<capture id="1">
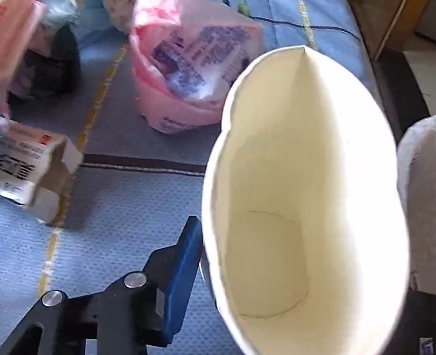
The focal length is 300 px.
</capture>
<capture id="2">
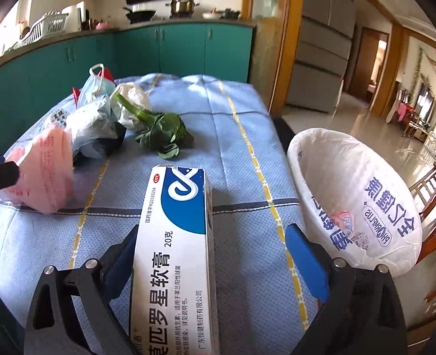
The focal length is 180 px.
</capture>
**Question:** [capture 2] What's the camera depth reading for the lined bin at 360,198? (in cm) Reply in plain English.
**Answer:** The lined bin at 360,198 sits about 29.1 centimetres away.

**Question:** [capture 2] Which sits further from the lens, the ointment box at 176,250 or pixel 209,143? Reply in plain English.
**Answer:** Pixel 209,143 lies farther out.

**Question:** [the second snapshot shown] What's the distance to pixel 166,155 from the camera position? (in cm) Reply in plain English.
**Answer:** 17.0 centimetres from the camera.

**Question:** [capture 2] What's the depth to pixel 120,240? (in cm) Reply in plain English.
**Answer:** Somewhere near 10.7 centimetres.

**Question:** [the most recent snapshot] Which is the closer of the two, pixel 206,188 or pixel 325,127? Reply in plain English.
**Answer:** Looks like pixel 206,188.

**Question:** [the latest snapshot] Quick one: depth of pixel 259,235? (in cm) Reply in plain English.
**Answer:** Depth: 12.1 centimetres.

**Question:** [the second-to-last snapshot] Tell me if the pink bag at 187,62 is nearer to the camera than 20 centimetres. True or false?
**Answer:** True

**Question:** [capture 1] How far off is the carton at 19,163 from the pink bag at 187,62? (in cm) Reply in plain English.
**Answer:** Roughly 9.5 centimetres in a straight line.

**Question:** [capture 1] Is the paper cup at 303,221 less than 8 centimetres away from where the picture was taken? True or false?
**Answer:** False

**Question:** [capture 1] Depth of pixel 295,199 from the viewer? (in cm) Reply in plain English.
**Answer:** 13.0 centimetres from the camera.

